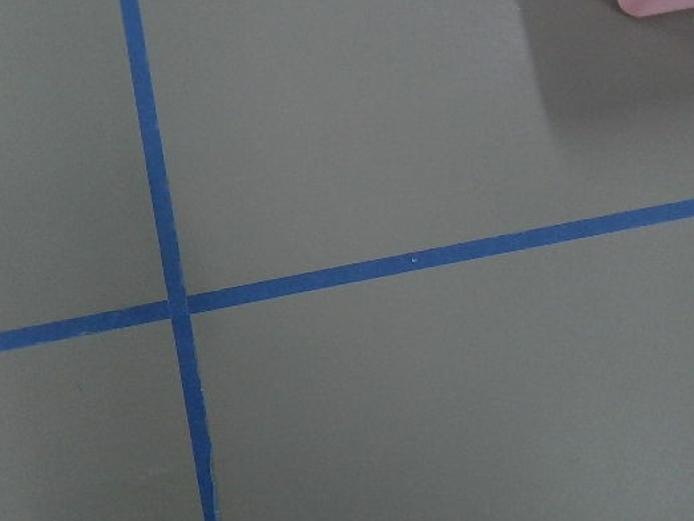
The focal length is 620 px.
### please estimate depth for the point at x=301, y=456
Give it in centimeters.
33.2 cm

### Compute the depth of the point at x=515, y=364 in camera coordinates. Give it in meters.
0.338 m

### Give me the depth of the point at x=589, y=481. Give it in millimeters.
334 mm

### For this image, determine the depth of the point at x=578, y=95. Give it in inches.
13.8 in

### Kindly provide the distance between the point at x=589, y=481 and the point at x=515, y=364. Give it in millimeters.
75 mm

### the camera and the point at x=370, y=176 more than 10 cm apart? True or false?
true

